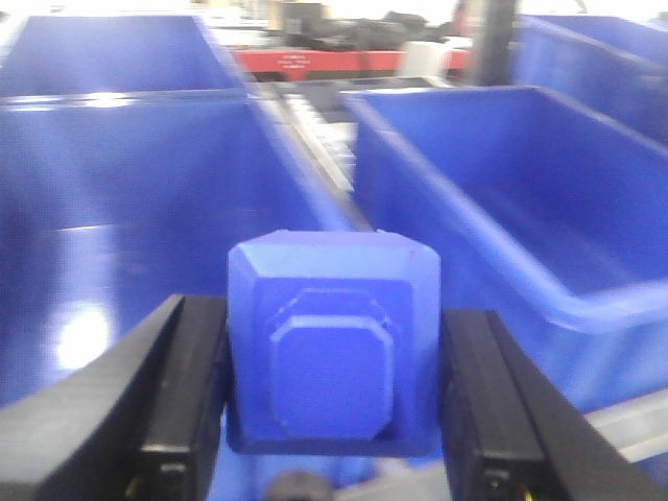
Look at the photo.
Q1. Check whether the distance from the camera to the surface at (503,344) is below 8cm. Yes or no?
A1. no

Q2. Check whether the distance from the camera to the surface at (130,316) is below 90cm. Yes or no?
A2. yes

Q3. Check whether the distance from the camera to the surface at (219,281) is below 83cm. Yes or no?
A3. yes

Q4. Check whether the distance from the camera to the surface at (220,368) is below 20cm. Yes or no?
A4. yes

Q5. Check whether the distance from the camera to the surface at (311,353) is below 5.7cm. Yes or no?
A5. no

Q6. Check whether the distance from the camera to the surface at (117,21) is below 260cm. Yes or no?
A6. yes

